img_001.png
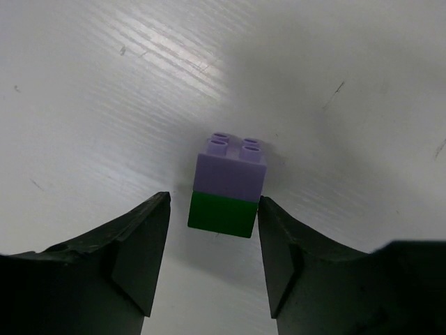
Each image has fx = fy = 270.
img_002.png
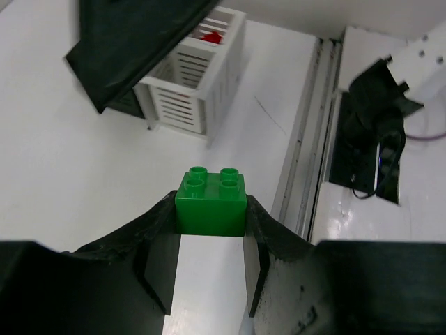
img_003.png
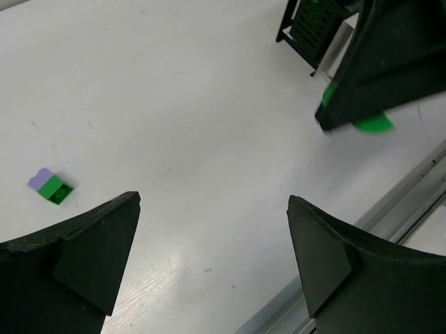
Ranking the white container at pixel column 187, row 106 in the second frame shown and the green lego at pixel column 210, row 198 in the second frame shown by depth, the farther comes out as the white container.
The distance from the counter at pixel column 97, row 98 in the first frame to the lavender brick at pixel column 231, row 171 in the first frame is 87 millimetres.
